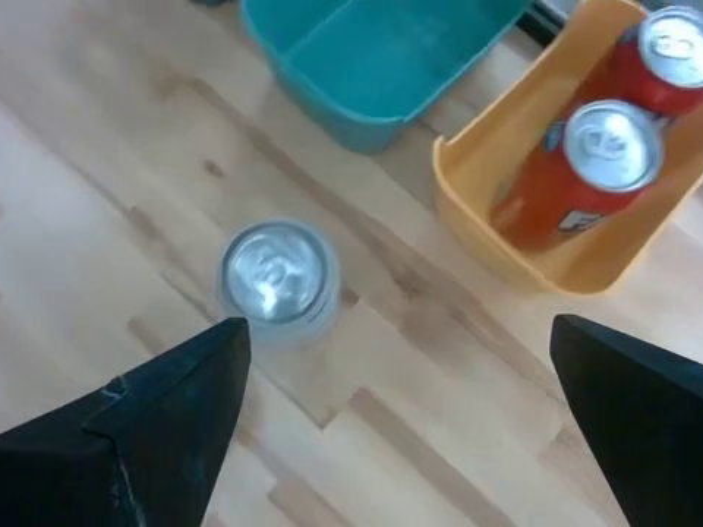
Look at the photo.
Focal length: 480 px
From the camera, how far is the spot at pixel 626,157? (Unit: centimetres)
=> ~26cm.
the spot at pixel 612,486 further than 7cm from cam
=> Yes.
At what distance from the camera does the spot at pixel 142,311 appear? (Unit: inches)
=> ~14in.
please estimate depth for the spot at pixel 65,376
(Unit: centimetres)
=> ~34cm.
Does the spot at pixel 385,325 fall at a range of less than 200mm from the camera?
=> No.
